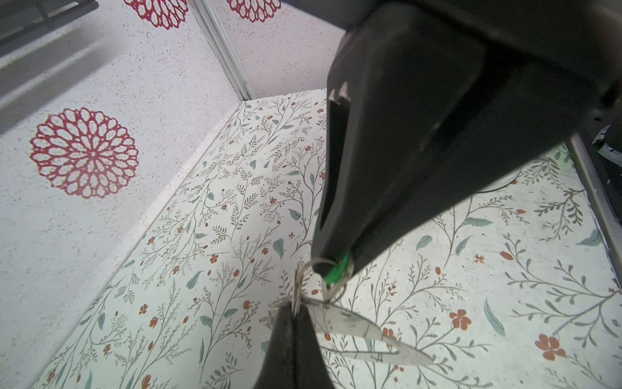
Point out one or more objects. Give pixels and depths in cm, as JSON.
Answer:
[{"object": "green-tagged key", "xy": [338, 274], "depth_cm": 7.8}]

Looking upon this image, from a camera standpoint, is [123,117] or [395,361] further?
[123,117]

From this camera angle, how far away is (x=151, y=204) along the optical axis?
558 millimetres

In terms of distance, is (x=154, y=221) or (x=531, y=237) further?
(x=154, y=221)

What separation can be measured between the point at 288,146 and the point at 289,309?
441mm

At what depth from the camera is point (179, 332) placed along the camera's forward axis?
0.325 m

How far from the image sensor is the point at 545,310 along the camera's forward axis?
0.205 metres

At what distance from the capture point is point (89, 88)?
43.9cm

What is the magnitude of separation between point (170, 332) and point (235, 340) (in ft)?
0.383

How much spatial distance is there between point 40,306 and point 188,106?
0.513 metres

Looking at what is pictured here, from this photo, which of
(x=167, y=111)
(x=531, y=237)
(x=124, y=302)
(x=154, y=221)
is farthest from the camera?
(x=167, y=111)

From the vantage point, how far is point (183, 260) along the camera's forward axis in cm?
41.0

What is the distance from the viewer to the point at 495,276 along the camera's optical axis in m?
0.233

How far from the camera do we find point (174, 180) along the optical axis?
60.0cm

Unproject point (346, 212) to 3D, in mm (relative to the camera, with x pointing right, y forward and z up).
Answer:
(16, 65, -6)

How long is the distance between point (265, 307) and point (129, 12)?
649mm

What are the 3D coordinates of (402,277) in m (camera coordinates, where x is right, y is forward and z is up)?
(0.133, 0.263, -0.097)

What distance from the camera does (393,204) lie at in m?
0.063
